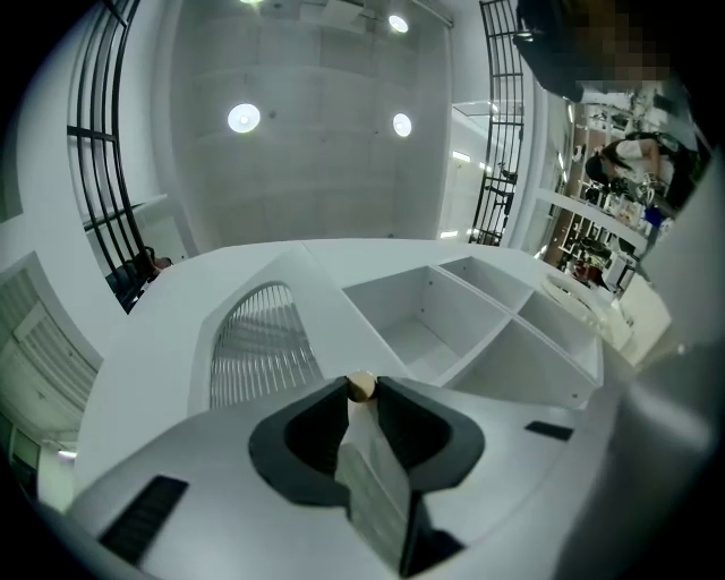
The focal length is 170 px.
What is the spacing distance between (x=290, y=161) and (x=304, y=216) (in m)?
1.36

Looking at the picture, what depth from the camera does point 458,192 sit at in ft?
14.02

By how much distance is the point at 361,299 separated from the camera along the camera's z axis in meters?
0.49

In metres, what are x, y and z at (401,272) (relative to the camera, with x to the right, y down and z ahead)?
(0.126, -0.063, 0.524)

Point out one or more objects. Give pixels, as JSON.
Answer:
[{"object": "small beige knob", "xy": [360, 387]}, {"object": "ribbed arched pane", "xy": [263, 344]}]

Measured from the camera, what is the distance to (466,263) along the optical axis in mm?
679

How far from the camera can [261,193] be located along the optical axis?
3.25m

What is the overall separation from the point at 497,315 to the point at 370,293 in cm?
36.2

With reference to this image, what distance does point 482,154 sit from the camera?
3.67m

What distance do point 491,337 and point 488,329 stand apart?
13.5 cm

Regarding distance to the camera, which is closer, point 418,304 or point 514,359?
point 514,359

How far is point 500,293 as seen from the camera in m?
0.60

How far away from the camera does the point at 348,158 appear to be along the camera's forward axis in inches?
143.10

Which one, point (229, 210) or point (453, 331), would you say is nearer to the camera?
point (453, 331)

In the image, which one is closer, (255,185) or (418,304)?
(418,304)

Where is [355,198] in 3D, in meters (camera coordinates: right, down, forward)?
(-0.162, -2.548, 4.296)

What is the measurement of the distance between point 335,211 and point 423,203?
8.427 ft

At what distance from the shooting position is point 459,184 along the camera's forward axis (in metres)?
4.15
